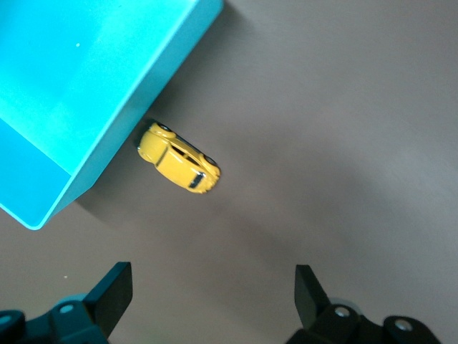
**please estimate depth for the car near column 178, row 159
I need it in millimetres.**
328 mm

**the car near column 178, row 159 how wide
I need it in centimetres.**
4.9 cm

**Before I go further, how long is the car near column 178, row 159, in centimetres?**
10.9 cm

